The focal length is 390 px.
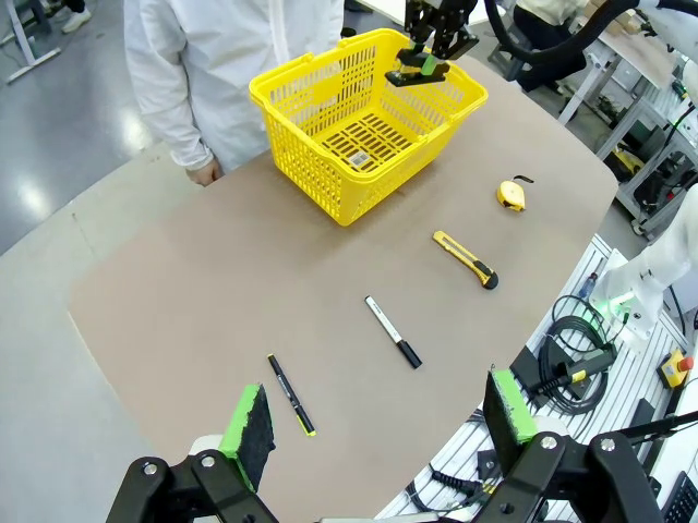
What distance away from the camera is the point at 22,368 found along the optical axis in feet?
4.023

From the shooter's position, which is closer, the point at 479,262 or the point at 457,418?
the point at 457,418

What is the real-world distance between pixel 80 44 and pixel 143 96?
8.747 feet

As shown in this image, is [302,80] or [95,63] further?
[95,63]

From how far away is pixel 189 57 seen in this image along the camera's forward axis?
0.635 meters

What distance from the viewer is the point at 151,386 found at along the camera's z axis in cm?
52.2

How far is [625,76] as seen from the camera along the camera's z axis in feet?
7.820

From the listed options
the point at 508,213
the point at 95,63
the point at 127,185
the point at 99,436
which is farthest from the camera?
the point at 95,63

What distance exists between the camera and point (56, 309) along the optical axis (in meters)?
1.369

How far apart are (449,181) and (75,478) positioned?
1.651 metres

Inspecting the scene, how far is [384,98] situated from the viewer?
79.8 cm

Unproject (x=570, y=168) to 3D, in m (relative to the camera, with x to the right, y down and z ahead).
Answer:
(0.550, -0.291, 0.882)

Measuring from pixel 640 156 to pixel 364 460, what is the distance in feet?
9.364

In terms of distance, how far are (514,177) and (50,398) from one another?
1802 millimetres

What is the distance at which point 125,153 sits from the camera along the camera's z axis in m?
1.770

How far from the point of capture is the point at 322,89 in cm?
66.4

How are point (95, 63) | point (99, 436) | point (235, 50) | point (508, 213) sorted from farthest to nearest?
point (95, 63)
point (99, 436)
point (508, 213)
point (235, 50)

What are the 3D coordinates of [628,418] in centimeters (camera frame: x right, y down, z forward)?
(68.2, 34.5, 78.1)

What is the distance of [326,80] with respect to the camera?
0.651 metres

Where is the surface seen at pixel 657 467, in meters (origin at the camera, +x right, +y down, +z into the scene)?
(0.728, 0.453, 0.678)

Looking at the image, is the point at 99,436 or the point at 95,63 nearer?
the point at 99,436

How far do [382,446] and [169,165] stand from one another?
5.764ft

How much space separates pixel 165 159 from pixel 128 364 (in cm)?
157.2
